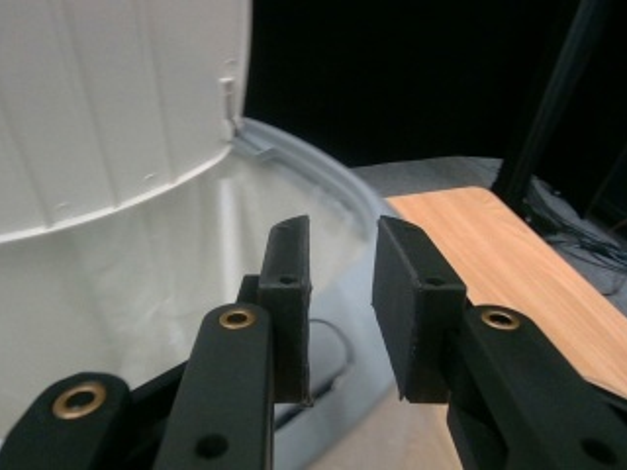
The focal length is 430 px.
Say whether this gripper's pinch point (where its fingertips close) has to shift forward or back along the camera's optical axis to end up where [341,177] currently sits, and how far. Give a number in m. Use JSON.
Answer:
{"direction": "forward", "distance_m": 0.091}

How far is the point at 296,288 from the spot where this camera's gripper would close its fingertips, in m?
0.039

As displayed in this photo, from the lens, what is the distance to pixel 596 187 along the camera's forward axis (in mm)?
1438

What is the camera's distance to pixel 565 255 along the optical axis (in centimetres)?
146.4

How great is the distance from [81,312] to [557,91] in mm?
1426

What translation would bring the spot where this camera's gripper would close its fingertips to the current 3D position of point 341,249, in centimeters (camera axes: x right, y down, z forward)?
(0.9, 0.1, 10.7)

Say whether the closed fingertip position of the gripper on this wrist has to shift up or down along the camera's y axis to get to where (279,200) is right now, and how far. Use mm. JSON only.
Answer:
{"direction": "up", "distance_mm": 26}

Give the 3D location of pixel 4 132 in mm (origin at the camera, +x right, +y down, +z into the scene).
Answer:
(-125, -42, 168)

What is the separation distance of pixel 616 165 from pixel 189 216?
1515 millimetres

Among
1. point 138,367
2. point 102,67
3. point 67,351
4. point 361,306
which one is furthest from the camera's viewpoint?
point 138,367

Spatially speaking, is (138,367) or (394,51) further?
(394,51)

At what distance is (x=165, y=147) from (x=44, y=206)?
64 mm

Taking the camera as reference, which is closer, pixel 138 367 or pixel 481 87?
pixel 138 367

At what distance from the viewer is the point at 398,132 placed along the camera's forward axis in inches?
57.61

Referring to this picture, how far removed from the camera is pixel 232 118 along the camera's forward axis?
0.775 feet

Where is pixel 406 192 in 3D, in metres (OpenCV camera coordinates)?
(0.323, -0.147, 1.495)

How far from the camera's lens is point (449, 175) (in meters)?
1.620

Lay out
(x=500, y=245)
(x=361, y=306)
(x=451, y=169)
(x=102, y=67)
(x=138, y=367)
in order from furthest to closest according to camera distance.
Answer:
(x=451, y=169) > (x=500, y=245) > (x=138, y=367) > (x=102, y=67) > (x=361, y=306)

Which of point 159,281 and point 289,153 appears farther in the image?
point 159,281

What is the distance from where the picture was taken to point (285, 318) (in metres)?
0.076

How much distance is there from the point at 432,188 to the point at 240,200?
53.82 inches

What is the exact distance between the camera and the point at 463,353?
0.070 metres

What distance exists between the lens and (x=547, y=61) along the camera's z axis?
125.2 cm

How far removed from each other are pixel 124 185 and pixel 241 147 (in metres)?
0.066

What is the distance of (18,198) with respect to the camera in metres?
0.184

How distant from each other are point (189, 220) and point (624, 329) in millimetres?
469

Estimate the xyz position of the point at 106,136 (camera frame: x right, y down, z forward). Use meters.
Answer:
(-0.097, -0.047, 0.197)
